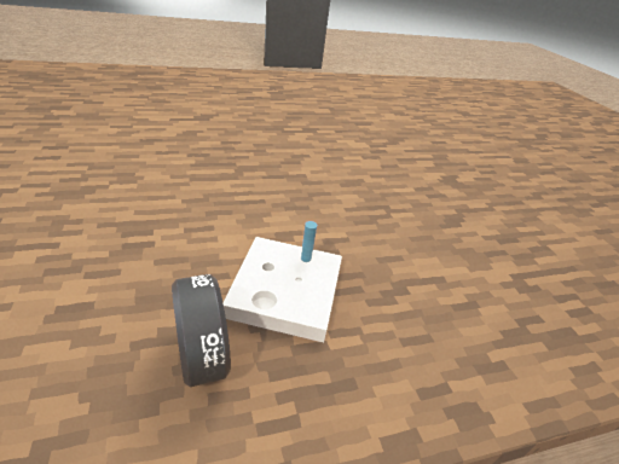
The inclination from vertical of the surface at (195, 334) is 48 degrees.
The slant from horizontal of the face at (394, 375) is 0 degrees.
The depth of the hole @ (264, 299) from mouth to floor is 1.1 centimeters.
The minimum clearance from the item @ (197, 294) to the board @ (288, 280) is 1.0 centimeters.
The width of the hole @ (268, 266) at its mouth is 1.4 centimeters.
